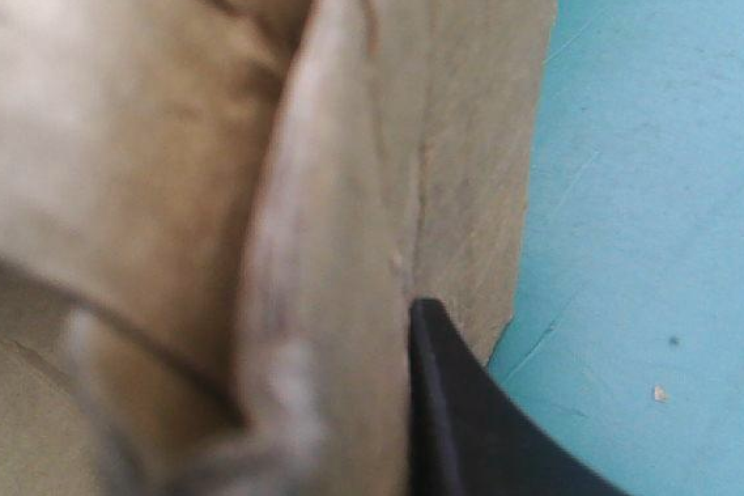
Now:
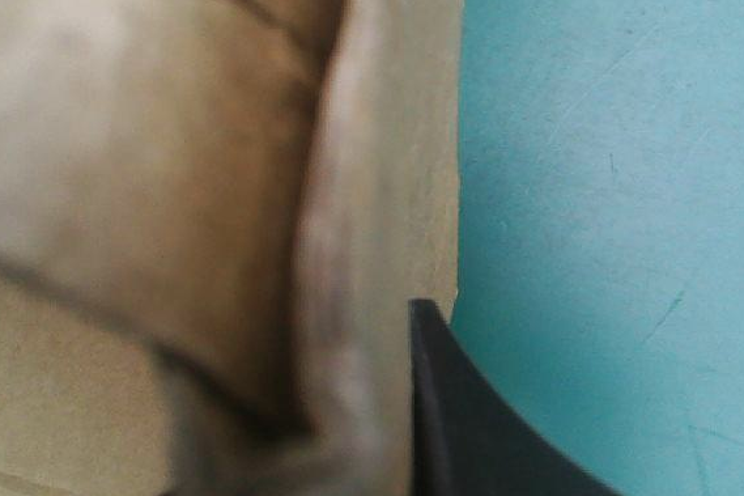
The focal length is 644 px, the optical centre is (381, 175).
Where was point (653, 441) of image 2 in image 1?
hidden
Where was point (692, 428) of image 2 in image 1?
hidden
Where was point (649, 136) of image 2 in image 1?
[533, 155]
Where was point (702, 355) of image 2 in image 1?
[571, 395]
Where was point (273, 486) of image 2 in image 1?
on the gripper
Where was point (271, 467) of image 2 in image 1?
on the gripper
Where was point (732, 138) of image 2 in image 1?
[618, 161]
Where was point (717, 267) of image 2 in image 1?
[593, 296]
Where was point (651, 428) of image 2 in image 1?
hidden
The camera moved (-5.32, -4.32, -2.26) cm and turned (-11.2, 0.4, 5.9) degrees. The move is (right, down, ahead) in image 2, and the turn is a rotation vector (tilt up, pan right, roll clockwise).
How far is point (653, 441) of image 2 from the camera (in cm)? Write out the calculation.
Same point in image 1: hidden, so can't triangulate
Estimated depth ~ 23.4 cm
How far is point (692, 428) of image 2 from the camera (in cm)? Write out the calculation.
Same point in image 1: hidden, so can't triangulate
Estimated depth ~ 23.1 cm
